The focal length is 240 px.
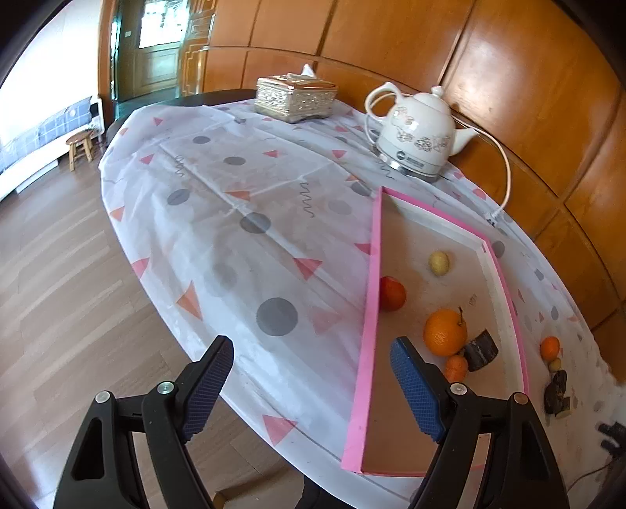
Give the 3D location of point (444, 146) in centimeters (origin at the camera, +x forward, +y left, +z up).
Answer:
(35.3, -24.7, 23.4)

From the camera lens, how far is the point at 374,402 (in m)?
0.148

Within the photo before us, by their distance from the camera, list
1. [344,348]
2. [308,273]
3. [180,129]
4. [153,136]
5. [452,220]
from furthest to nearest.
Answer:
[180,129], [153,136], [452,220], [308,273], [344,348]

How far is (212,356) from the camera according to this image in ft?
0.296

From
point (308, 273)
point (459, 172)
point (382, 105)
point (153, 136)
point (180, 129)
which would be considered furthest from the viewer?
point (382, 105)

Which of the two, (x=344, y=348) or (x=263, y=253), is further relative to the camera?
(x=263, y=253)

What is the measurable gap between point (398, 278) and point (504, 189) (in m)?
0.449

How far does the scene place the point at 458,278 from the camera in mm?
253

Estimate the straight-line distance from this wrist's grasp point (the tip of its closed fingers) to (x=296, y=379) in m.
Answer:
0.046

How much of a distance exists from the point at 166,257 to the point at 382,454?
0.794ft

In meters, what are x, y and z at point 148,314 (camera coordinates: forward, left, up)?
(0.643, 0.526, -0.137)

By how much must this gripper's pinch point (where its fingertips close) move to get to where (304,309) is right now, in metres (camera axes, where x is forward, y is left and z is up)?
(0.053, 0.005, 0.007)

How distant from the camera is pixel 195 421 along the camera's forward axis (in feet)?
0.209

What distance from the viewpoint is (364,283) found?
215 millimetres

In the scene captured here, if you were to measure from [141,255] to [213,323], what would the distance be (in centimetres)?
11.3

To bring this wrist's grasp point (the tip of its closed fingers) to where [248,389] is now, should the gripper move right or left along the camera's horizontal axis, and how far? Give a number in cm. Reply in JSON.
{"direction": "left", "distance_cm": 4.4}

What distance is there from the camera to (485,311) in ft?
0.758

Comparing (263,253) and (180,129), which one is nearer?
(263,253)

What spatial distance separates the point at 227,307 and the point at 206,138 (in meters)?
0.324

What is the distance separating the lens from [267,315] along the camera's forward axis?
6.90 inches

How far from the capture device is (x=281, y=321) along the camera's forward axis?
0.174m

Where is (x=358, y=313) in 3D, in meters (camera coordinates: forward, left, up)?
(0.193, -0.039, -0.033)

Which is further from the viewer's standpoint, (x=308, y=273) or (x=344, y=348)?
(x=308, y=273)

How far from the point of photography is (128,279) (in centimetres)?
68.7

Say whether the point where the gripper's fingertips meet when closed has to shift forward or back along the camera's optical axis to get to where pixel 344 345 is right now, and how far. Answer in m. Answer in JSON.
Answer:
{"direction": "forward", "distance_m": 0.043}

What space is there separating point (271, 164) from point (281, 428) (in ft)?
1.036

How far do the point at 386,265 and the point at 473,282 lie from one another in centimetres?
13.5
